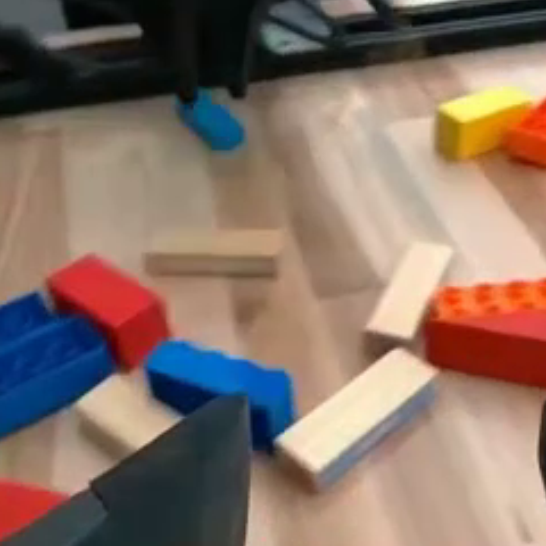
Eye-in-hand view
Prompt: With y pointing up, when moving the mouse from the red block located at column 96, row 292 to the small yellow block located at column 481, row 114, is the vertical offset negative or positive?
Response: positive

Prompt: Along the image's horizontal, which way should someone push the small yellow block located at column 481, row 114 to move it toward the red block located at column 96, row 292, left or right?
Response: left

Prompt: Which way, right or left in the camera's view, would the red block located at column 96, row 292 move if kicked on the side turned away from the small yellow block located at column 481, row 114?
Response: right

